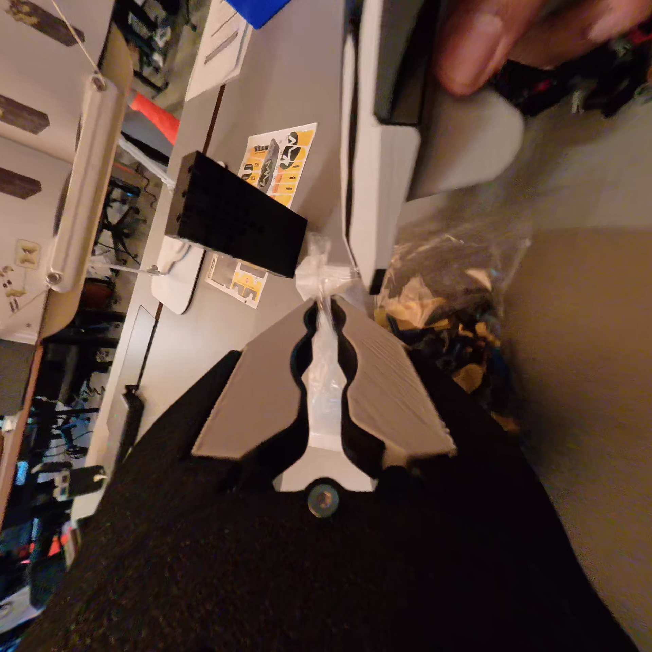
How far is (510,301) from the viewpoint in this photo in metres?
0.144

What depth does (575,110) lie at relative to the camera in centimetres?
13.5

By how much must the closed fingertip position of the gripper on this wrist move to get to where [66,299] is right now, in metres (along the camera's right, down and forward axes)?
(-0.275, -0.013, 0.137)

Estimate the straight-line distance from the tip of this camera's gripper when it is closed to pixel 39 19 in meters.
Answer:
0.367

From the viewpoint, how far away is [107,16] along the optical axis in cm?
25.9

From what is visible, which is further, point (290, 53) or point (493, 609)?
point (290, 53)

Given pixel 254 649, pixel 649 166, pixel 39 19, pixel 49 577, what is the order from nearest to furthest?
pixel 254 649, pixel 649 166, pixel 39 19, pixel 49 577

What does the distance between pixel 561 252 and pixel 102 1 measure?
1.437ft

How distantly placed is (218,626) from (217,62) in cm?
64.6

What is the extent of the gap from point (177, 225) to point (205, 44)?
0.561 m

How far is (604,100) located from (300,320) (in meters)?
0.174

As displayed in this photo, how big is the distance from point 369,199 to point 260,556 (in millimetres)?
104

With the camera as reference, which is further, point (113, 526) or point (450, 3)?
point (450, 3)

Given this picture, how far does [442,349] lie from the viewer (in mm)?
141

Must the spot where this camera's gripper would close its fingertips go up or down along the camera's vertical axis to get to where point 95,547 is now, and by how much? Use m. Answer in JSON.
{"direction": "down", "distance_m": 0.054}

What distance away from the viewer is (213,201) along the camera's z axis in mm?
189

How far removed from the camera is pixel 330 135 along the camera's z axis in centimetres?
25.2

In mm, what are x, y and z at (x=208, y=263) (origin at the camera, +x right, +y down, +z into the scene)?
(-161, -86, 373)

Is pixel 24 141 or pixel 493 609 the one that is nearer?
pixel 493 609

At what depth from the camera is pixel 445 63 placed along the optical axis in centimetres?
8.2

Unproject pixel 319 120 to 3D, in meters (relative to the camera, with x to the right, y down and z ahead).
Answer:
(-0.006, -0.199, 0.264)

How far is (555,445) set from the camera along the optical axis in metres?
0.125

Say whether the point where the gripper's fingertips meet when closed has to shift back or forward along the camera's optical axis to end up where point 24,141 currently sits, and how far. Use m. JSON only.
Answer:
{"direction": "forward", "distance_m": 0.094}

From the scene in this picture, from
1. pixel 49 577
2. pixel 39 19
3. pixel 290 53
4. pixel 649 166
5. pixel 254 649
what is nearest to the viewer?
pixel 254 649

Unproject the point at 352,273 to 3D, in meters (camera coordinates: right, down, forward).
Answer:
(0.014, -0.029, 0.149)

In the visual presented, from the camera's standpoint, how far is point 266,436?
67 mm
